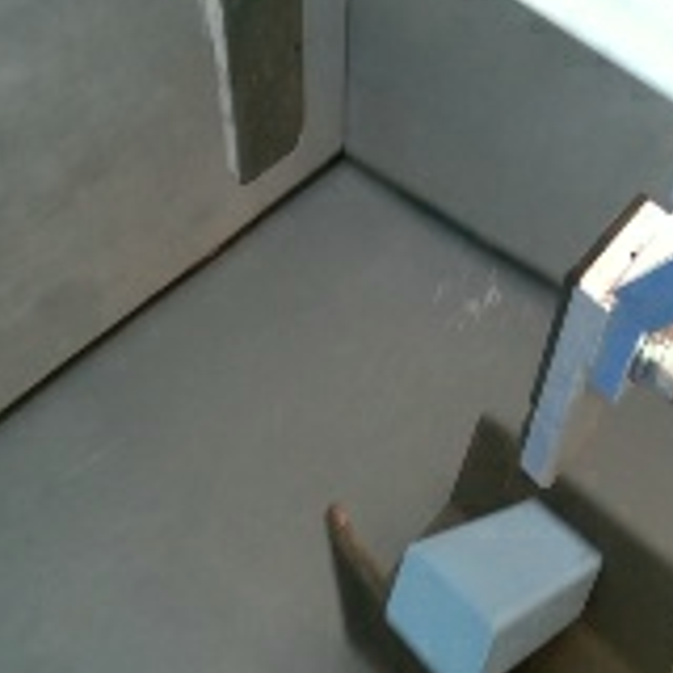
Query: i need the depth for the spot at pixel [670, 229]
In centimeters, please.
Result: 10.1 cm
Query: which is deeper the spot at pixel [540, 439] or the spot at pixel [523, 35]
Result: The spot at pixel [523, 35]
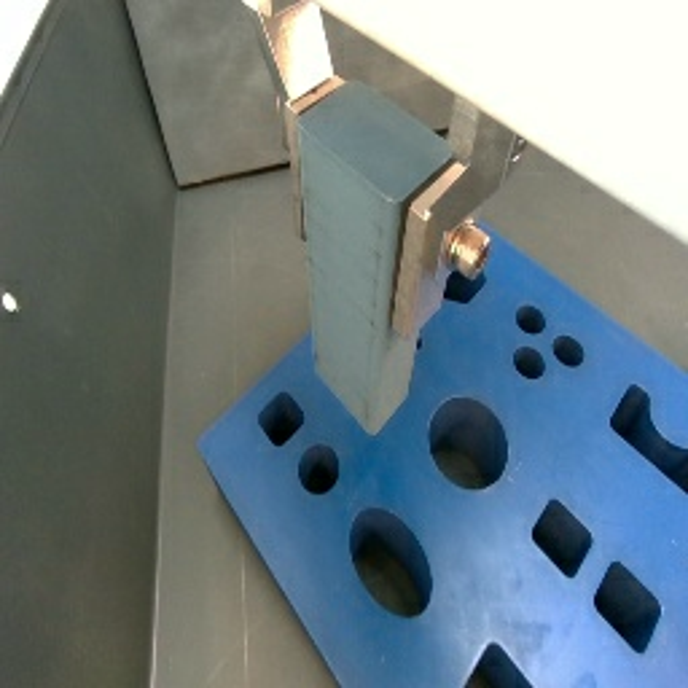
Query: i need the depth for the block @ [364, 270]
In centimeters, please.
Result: 12.7 cm
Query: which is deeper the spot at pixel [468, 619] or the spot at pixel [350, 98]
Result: The spot at pixel [468, 619]
